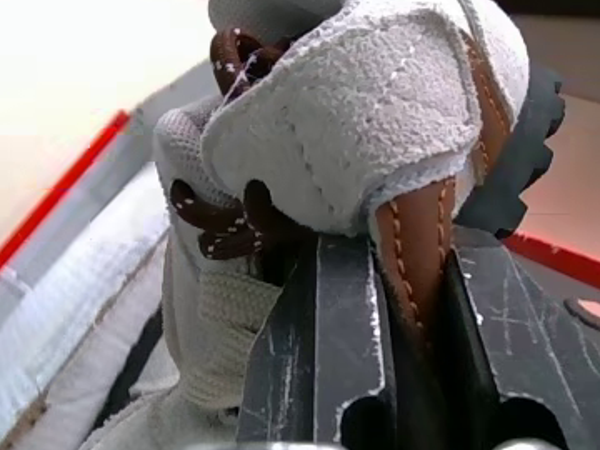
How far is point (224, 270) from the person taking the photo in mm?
106

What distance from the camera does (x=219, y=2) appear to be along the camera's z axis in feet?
0.351

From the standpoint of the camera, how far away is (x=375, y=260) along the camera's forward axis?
0.075 m

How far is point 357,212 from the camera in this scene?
0.075 metres

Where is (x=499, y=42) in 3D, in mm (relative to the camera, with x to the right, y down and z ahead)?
(26, -24, 85)

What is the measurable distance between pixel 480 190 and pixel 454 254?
17mm

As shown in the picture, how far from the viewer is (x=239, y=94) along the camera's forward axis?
87mm

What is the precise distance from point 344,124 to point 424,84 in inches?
0.42

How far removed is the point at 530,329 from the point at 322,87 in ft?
0.111

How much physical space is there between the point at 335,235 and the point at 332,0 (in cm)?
3.3

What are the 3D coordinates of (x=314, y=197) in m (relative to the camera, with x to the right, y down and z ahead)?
(0.002, -0.003, 0.079)

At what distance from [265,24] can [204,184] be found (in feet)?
0.086

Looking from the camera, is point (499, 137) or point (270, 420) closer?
point (270, 420)

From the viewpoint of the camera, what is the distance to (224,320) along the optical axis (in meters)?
0.112

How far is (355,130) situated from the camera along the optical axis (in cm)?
7.1

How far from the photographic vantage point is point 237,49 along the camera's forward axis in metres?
0.095

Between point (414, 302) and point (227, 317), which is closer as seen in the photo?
point (414, 302)

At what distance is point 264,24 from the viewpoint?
0.101 metres

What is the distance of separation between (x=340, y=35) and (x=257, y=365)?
0.037 meters

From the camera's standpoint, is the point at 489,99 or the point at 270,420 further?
the point at 489,99

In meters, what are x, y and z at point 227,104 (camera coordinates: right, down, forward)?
(-0.009, -0.016, 0.087)
